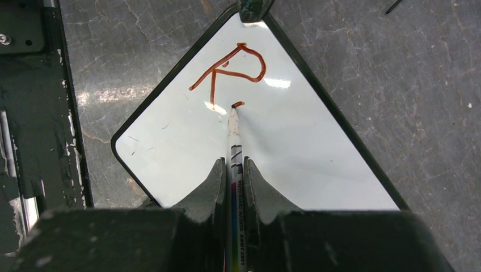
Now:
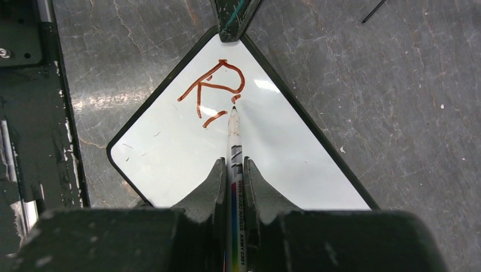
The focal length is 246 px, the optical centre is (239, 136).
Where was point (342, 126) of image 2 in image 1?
[361, 124]
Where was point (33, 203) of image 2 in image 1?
[33, 199]
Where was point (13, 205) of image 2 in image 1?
[12, 202]
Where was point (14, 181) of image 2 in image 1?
[13, 176]
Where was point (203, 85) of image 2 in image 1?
[218, 73]
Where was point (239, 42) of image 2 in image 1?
[262, 22]
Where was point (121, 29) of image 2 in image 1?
[129, 16]
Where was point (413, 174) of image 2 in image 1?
[436, 178]
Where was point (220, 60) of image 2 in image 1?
[238, 44]
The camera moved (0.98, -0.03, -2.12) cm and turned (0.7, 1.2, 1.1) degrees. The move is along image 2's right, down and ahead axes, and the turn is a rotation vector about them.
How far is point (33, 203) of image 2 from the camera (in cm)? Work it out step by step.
Match in image 1: (33, 199)
Lens distortion: small
With the camera's turn undone = (33, 199) rotated by (-0.7, -1.2, -1.1) degrees = (25, 207)
Shift in x = 25 - 33 = -8 px, too small to triangulate
Depth by eye ~ 28.3 cm
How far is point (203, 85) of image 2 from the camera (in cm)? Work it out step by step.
Match in image 1: (218, 73)
Lens distortion: small
With the camera's turn undone = (218, 73) rotated by (-0.7, -1.2, -1.1) degrees = (212, 77)
Shift in x = 212 - 203 = 9 px, too small to triangulate
Depth by eye ~ 19.9 cm
